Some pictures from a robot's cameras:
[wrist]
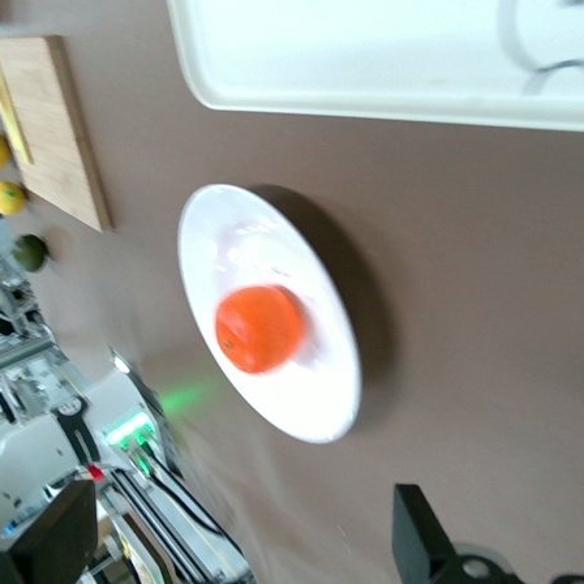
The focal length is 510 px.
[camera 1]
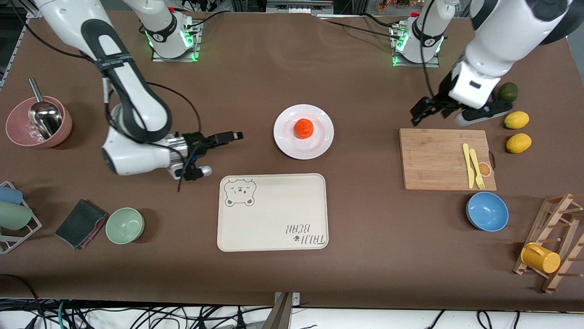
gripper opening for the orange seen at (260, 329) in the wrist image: 2.9 in
